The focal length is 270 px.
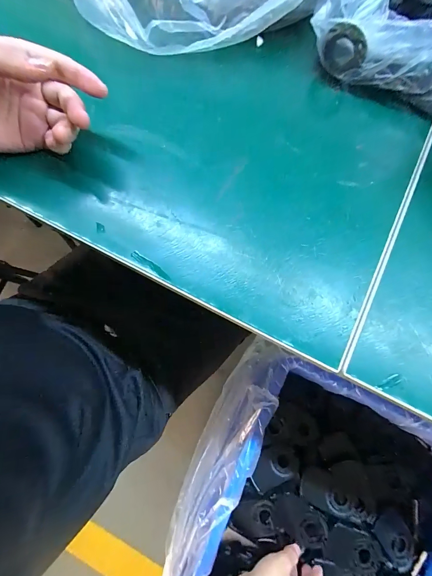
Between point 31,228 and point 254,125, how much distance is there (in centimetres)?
135.3

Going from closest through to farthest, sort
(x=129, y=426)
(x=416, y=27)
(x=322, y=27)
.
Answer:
(x=416, y=27)
(x=322, y=27)
(x=129, y=426)

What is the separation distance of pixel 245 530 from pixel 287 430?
0.18m

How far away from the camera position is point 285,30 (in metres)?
0.30

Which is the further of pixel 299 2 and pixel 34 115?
pixel 299 2

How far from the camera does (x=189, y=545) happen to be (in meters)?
0.45

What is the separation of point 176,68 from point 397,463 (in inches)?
27.76

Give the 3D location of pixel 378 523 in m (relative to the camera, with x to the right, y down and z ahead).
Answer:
(0.274, 0.398, 0.458)

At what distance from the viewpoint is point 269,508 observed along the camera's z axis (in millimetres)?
468

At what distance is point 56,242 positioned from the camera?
4.609 ft

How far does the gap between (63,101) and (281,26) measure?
0.24 meters

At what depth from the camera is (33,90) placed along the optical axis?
0.23 m

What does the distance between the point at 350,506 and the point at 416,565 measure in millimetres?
147

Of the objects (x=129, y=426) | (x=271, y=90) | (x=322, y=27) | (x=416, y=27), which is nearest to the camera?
(x=416, y=27)

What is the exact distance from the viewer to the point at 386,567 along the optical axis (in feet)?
1.49

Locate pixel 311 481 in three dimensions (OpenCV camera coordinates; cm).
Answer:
(16.7, 33.7, 47.4)

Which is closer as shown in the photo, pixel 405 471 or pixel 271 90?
pixel 271 90

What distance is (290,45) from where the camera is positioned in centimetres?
30.8

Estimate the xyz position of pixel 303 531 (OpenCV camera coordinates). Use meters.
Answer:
(0.144, 0.403, 0.449)

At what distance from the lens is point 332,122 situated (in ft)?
1.10

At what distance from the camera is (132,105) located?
38.0cm

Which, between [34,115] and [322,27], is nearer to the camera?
[34,115]

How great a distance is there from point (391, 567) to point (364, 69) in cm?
72.1
